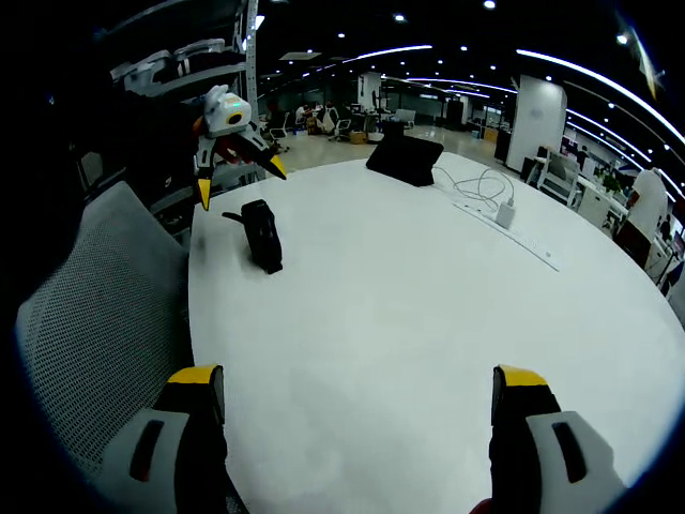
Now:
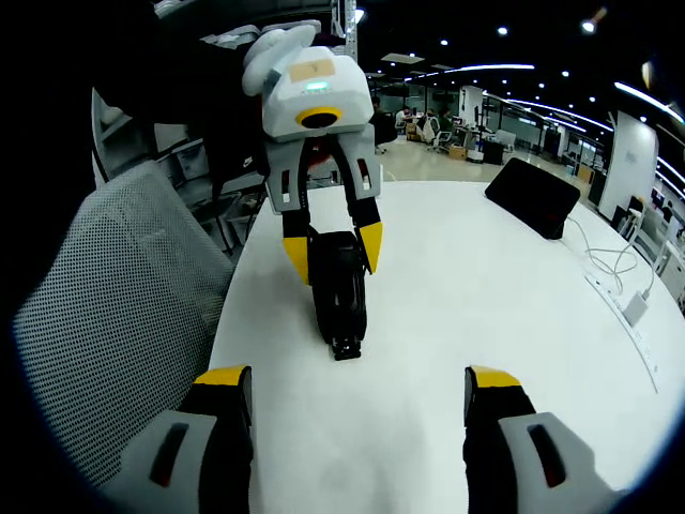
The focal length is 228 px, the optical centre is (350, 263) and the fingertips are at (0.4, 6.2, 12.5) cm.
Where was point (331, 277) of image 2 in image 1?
[255, 221]
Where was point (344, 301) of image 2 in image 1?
[265, 232]
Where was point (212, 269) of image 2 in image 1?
[173, 256]
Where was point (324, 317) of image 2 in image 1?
[255, 245]
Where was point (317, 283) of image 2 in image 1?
[248, 227]
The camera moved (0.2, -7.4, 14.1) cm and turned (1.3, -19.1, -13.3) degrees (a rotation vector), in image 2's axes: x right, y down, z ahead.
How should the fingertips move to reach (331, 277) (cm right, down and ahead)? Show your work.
Match in image 1: (255, 221)
Lens distortion: too large to triangulate
Estimated depth ≈ 18.0 cm
Right of the camera = (x − centre x) × depth ÷ focal length = (331 − 350) × 18.0 ÷ 228 = -1.5 cm
Down from the camera = (y − centre y) × depth ÷ focal length = (277 − 263) × 18.0 ÷ 228 = 1.1 cm
Offset = (right, down, depth) − fingertips = (-1.5, 1.1, 18.0) − (0.4, 6.2, 12.5) = (-1.9, -5.1, 5.5) cm
Between the fingers? no
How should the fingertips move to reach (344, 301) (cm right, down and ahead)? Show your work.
Match in image 1: (265, 232)
Lens distortion: small
With the camera's turn undone = (265, 232) rotated by (-1.3, 19.1, 13.3) degrees = (352, 230)
Parallax in y = 230 − 301 = -71 px
Pixels from centre = 230 − 263 = -33 px
Depth = (focal length × move down − pixels from centre × move ahead) ÷ parallax = (228 × (-7.4) − (-33) × 14.1) ÷ (-71) = (-1687.2 − (-465.3)) ÷ (-71) = -1221.9 ÷ (-71) = 17.2 cm
Right of the camera = (x − centre x) × depth ÷ focal length = (344 − 350) × 17.2 ÷ 228 = -0.5 cm
Down from the camera = (y − centre y) × depth ÷ focal length = (301 − 263) × 17.2 ÷ 228 = 2.9 cm
Offset = (right, down, depth) − fingertips = (-0.5, 2.9, 17.2) − (0.4, 6.2, 12.5) = (-0.9, -3.3, 4.7) cm
Between the fingers? no
